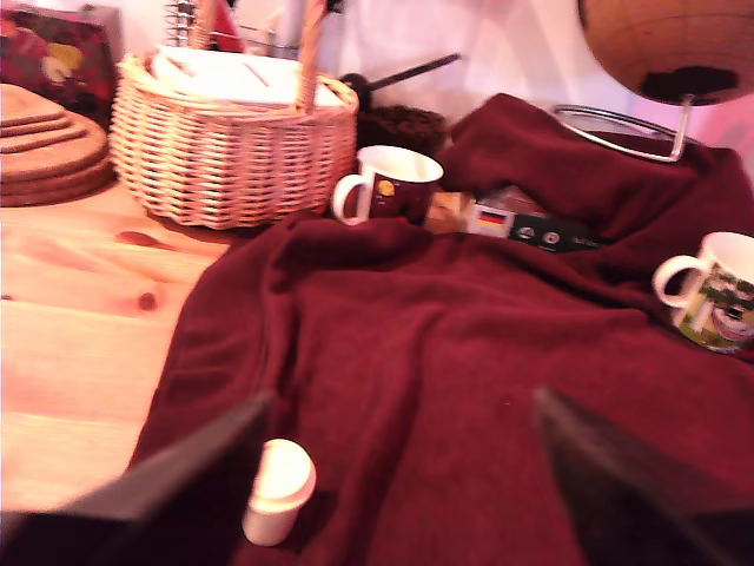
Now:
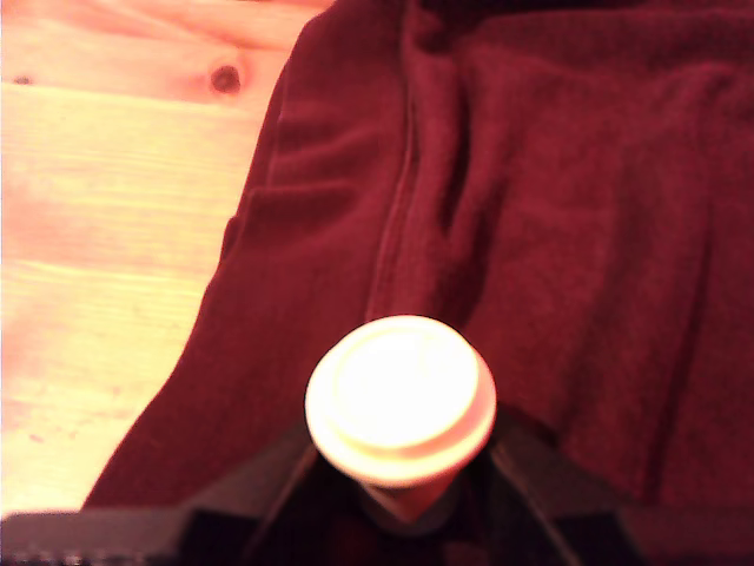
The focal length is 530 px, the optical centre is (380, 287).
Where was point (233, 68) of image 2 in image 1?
[152, 295]
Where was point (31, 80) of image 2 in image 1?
[12, 297]
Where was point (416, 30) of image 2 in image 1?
[270, 281]
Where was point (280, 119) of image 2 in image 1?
[186, 330]
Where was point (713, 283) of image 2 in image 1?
[417, 423]
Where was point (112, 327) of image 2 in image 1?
[75, 451]
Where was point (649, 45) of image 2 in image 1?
[403, 292]
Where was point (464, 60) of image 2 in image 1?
[299, 297]
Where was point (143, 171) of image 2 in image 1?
[92, 359]
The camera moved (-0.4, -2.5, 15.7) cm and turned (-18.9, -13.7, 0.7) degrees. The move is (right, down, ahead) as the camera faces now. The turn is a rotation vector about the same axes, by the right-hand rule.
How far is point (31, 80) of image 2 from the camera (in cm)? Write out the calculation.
Same point in image 1: (12, 297)
Lens distortion: small
With the camera's turn undone = (12, 297) rotated by (18.9, 13.7, -0.7) degrees = (164, 129)
Parallax in x = 164 - 31 = 133 px
Pixels from centre = 164 - 380 = -216 px
Depth = (focal length * move right - pixels from centre * move ahead) / parallax = (530 * (-0.4) - (-216) * 15.7) / 133 = (-212 - (-3391.2)) / 133 = 3179.2 / 133 = 23.9 cm
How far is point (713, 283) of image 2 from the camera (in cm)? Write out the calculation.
Same point in image 1: (417, 423)
Lens distortion: small
With the camera's turn undone = (417, 423) rotated by (18.9, 13.7, -0.7) degrees = (548, 245)
Parallax in x = 548 - 713 = -165 px
Pixels from centre = 548 - 380 = 168 px
Depth = (focal length * move right - pixels from centre * move ahead) / parallax = (530 * (-0.4) - 168 * 15.7) / (-165) = (-212 - 2637.6) / (-165) = -2849.6 / (-165) = 17.3 cm
